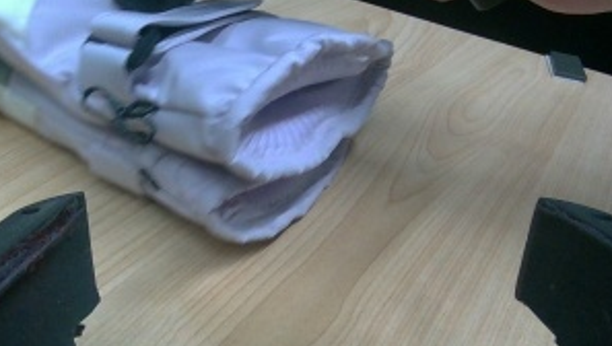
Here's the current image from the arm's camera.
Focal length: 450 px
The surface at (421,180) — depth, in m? Somewhere near 0.219 m.
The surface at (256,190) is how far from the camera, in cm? I'd say 16.9 cm.
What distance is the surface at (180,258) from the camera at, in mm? Depth: 159 mm.
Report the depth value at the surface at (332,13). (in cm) 39.5 cm from the camera.
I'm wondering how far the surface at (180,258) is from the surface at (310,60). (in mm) They're about 84 mm apart.
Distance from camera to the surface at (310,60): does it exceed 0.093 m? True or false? true
